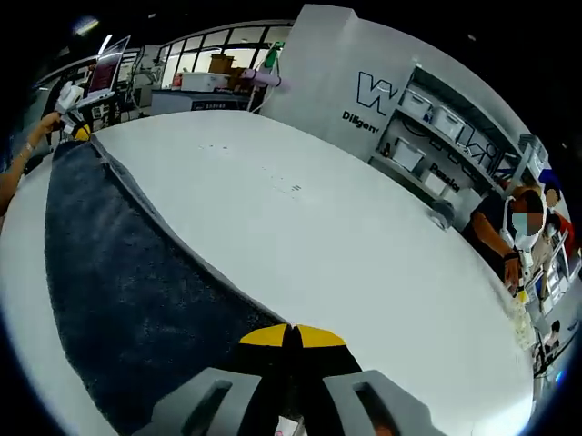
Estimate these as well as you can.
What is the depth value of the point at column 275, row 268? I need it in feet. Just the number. 0.6
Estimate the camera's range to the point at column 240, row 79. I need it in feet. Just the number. 6.3
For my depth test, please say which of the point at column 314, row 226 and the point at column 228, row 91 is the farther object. point at column 228, row 91
